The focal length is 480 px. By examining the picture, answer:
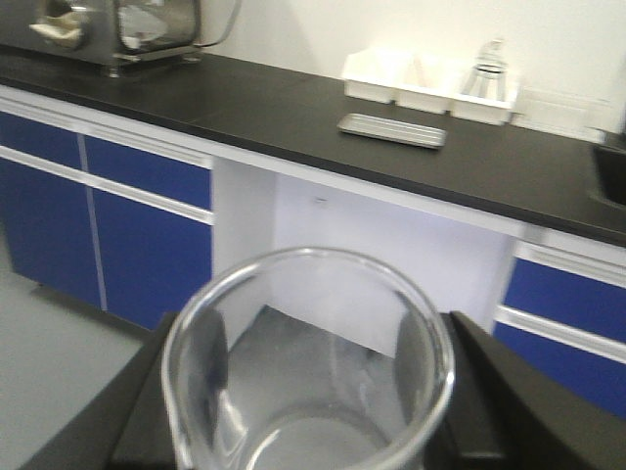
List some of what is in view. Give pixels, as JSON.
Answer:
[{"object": "beaker", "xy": [294, 333]}]

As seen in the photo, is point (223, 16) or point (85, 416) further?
point (223, 16)

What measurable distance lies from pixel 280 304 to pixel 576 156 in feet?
3.90

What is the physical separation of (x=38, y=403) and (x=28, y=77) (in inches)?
33.19

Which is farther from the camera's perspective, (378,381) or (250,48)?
(250,48)

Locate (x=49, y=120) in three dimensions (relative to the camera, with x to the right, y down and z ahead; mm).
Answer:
(-671, -248, 1245)

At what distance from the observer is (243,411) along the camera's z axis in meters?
0.11

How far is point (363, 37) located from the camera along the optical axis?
155.5cm

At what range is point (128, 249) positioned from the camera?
1.32m

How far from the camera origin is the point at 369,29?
153.9 centimetres

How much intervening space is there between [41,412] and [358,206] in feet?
3.23

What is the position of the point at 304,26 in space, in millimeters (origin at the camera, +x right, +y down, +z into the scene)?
(-25, -637, 1619)

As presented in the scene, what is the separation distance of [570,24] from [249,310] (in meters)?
1.50

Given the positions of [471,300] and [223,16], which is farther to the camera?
[223,16]

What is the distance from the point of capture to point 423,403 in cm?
9.1

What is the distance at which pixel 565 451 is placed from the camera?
65 millimetres

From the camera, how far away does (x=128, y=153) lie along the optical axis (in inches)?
46.51

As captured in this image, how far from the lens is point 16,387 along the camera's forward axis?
4.253 ft
